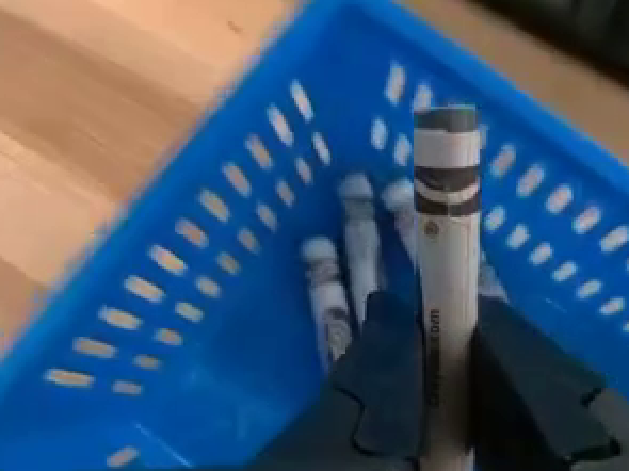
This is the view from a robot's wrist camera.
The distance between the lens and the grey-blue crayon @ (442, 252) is 9 centimetres.
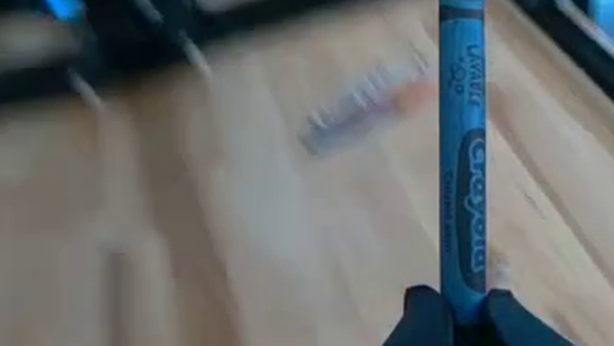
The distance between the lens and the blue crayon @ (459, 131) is 10 centimetres.
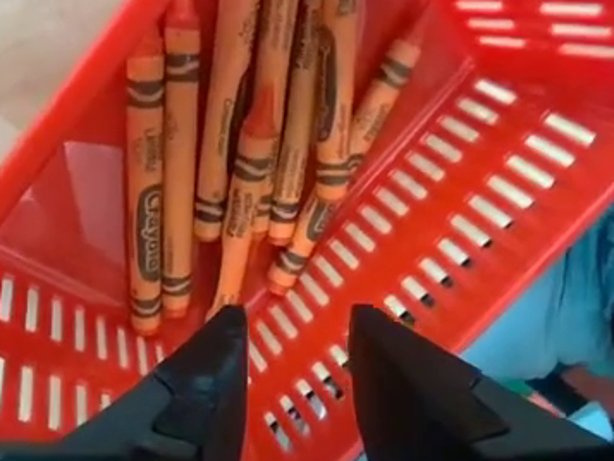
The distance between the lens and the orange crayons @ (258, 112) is 14 centimetres.
